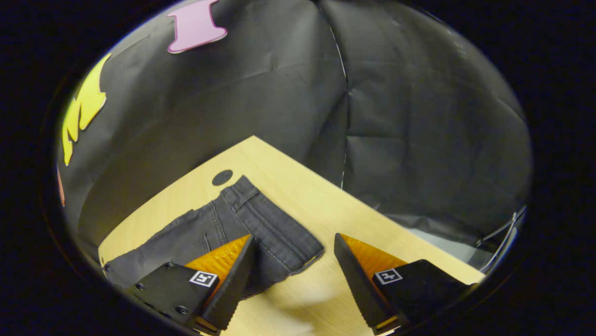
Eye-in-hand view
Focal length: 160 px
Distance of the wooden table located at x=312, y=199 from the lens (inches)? 7.6 in.
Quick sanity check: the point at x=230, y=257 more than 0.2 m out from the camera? No.
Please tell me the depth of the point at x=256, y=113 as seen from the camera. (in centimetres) 43.5 cm.
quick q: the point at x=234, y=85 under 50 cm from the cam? Yes.
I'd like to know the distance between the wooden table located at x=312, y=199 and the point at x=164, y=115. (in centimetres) 40.5 cm.
